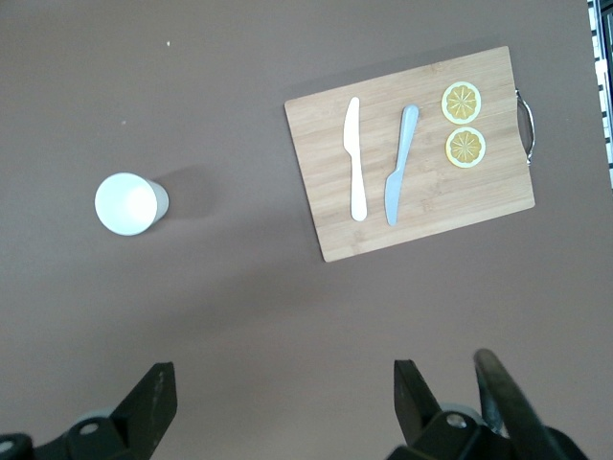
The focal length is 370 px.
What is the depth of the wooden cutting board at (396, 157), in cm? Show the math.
Real size: about 32.2 cm
Edges: (303, 182), (517, 127)
Size in the image = sqrt((517 - 303)^2 + (182 - 127)^2) = 221 px
Depth = focal length * real size / size in the image = 370 * 32.2 / 221 = 53.9 cm
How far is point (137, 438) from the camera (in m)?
0.116
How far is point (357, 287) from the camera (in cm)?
56.7
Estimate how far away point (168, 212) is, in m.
0.541
